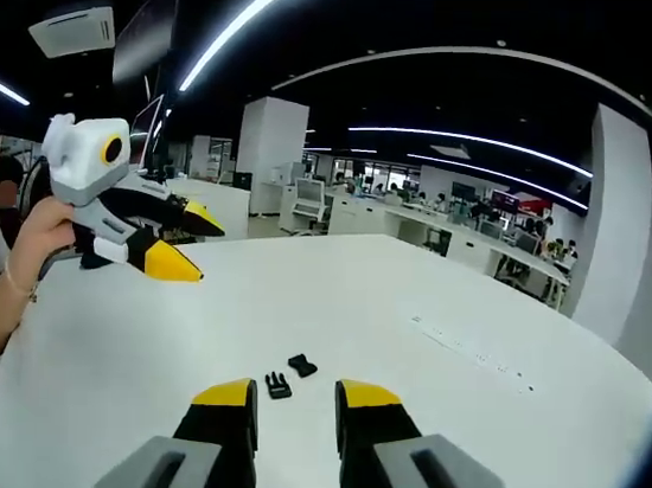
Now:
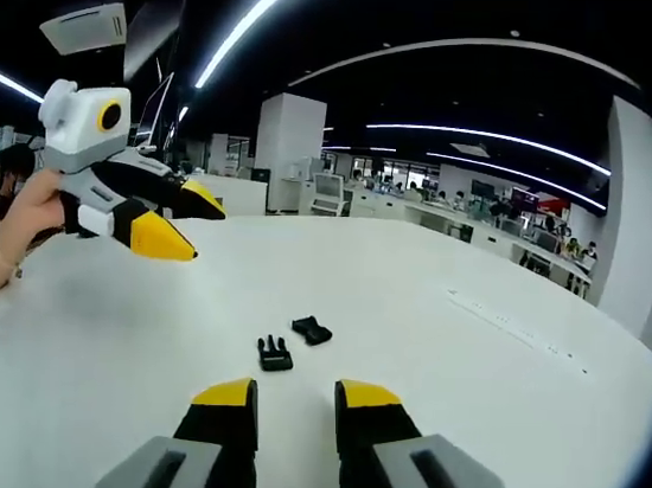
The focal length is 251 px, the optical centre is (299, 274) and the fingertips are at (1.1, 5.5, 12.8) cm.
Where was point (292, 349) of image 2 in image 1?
[290, 381]
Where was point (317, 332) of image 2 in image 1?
[306, 367]
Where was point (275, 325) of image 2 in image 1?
[272, 358]
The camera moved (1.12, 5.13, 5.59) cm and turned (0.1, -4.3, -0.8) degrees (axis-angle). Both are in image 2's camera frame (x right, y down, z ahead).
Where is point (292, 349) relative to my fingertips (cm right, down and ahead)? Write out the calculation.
In image 1: (290, 381)
Lens distortion: too large to triangulate
Depth ≈ 17.1 cm
Right of the camera ≈ -0.5 cm
Down from the camera ≈ 5.3 cm
Offset = (right, down, depth) − fingertips = (-0.5, 5.3, 17.1) − (1.1, 5.5, 12.8) = (-1.6, -0.2, 4.3) cm
Would the fingertips close on that exact spot? no
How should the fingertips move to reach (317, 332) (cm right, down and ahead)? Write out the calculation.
In image 1: (306, 367)
Lens distortion: too large to triangulate
Depth ≈ 18.5 cm
Right of the camera = (x − centre x) × depth / focal length = (317 − 299) × 18.5 / 251 = 1.3 cm
Down from the camera = (y − centre y) × depth / focal length = (332 − 274) × 18.5 / 251 = 4.3 cm
Offset = (right, down, depth) − fingertips = (1.3, 4.3, 18.5) − (1.1, 5.5, 12.8) = (0.2, -1.2, 5.7) cm
Would the fingertips close on that exact spot? no
